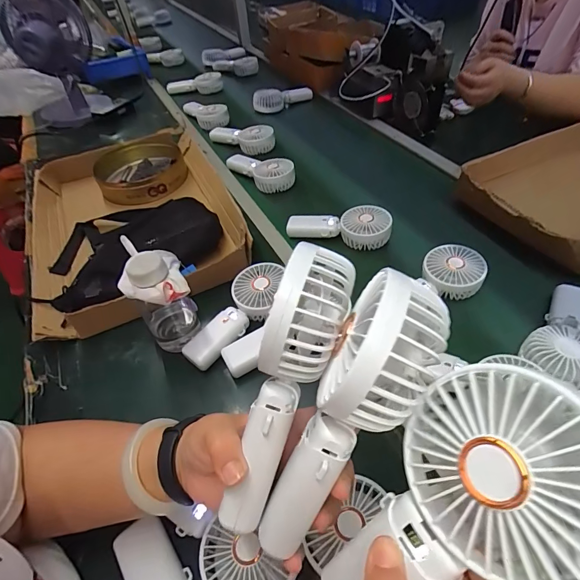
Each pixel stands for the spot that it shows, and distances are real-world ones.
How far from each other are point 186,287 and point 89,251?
0.325m

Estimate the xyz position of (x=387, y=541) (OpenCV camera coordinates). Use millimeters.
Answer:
(49, 128, 183)

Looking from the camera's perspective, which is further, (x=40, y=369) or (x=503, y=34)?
(x=503, y=34)

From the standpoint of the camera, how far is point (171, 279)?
0.445m

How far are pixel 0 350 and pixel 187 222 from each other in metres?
1.400

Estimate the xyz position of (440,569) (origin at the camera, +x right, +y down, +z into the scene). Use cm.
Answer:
(7.2, 13.4, 17.1)

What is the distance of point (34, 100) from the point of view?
1.039 m

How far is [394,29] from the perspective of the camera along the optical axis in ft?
3.321

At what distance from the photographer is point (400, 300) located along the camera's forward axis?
17.6cm

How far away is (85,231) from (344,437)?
664 millimetres

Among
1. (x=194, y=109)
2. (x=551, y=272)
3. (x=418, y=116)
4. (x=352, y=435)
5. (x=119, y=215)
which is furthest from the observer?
(x=194, y=109)

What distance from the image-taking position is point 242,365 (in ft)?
1.522

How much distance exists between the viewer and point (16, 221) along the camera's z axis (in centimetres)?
127.9

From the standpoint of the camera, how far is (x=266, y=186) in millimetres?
766

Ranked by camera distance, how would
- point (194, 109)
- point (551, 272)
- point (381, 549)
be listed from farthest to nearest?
point (194, 109) → point (551, 272) → point (381, 549)

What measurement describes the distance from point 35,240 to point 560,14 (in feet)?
4.019

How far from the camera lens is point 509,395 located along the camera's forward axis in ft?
0.503

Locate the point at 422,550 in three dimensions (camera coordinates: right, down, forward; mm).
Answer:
(66, 130, 179)

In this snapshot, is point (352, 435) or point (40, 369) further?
point (40, 369)

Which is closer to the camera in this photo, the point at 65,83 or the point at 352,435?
the point at 352,435

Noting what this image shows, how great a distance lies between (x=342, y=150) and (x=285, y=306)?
2.635 feet

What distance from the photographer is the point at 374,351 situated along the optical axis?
0.170 metres

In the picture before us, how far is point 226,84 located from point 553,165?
961 mm
